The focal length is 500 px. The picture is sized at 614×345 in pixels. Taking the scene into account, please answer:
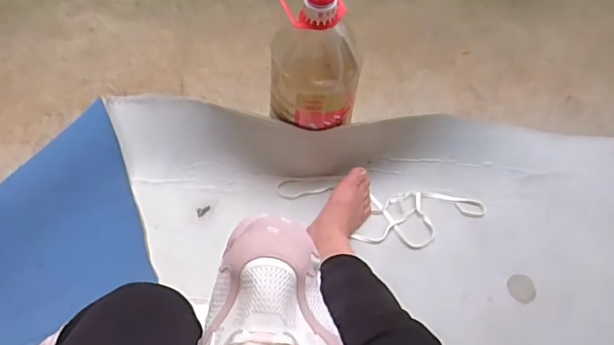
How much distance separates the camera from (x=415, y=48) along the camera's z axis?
3.836ft

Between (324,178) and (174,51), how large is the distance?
0.459m

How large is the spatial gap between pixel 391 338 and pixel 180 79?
0.768 metres

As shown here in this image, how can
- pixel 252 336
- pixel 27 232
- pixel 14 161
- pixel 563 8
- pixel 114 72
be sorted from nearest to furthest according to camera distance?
pixel 252 336 < pixel 27 232 < pixel 14 161 < pixel 114 72 < pixel 563 8

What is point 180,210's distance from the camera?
2.881ft

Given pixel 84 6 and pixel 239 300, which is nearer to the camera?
pixel 239 300

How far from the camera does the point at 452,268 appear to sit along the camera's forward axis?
85.8 centimetres

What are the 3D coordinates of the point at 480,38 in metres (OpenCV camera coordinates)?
(0.416, -0.322, 1.197)

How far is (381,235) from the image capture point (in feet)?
2.857

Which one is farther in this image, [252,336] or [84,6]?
[84,6]

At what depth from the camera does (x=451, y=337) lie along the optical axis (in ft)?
2.621

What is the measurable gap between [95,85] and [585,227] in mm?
991

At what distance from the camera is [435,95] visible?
108.0cm

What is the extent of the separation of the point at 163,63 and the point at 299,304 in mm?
802

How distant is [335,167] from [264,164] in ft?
0.430

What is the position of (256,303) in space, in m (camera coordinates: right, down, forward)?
(-0.040, 0.103, 0.393)

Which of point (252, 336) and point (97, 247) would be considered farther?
point (97, 247)

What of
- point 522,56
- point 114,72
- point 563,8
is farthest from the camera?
point 563,8

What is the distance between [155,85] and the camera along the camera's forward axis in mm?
1038

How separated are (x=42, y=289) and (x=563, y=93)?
1069 mm

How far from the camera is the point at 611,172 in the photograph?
94.6 cm

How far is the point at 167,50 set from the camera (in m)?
1.093

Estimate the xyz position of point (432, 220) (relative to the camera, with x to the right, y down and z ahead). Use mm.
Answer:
(224, 86, 893)
